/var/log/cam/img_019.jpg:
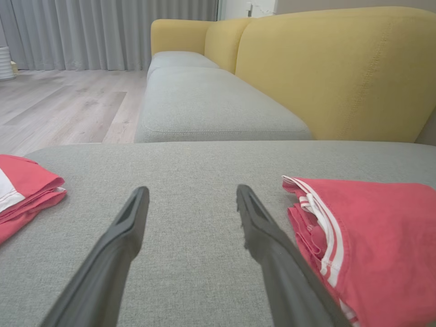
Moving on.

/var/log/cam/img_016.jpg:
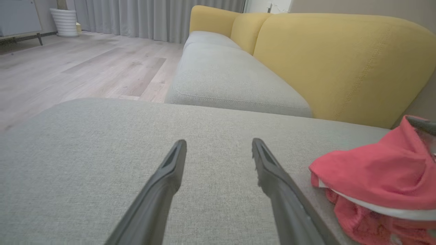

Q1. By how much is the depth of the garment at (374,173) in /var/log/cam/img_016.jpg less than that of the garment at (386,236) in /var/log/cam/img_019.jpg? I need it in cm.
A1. 7.1 centimeters

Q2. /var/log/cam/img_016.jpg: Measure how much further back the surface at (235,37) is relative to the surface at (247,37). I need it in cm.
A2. roughly 53.3 centimeters

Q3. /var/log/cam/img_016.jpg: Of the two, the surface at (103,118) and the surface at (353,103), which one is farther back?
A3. the surface at (353,103)

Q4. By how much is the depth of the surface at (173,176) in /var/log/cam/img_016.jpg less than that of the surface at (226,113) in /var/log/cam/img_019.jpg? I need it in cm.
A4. 64.8 centimeters

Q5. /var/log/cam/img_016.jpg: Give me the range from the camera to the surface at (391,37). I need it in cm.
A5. roughly 47.0 centimeters

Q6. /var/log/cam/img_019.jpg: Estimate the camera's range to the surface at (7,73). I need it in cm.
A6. roughly 241.9 centimeters

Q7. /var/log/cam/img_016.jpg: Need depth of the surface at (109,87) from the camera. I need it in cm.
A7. roughly 124.2 centimeters

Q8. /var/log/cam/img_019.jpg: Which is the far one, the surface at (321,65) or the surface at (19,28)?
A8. the surface at (19,28)

